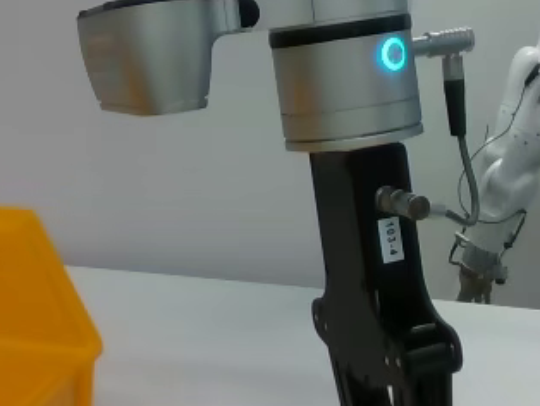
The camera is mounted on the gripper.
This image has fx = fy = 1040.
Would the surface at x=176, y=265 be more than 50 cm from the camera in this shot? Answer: Yes.
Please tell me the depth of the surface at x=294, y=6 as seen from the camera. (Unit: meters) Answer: 0.410 m.
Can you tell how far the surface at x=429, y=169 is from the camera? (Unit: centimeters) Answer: 254.3 cm.
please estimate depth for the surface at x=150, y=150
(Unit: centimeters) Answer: 84.0 cm.
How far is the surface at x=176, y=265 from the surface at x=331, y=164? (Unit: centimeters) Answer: 45.0 cm.
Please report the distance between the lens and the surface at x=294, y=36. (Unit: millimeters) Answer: 413 mm.
